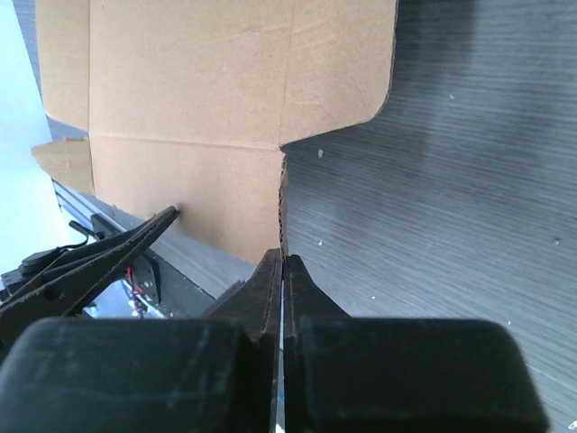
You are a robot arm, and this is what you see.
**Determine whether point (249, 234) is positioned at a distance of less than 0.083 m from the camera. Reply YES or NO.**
NO.

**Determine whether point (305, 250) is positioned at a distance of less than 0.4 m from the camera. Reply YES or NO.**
YES.

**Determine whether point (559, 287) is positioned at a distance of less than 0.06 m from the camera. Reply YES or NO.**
NO.

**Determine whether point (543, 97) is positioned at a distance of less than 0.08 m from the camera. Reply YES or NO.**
NO.

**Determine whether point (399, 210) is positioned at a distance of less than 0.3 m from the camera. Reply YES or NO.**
YES.

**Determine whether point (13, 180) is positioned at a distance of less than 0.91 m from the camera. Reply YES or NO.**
YES.

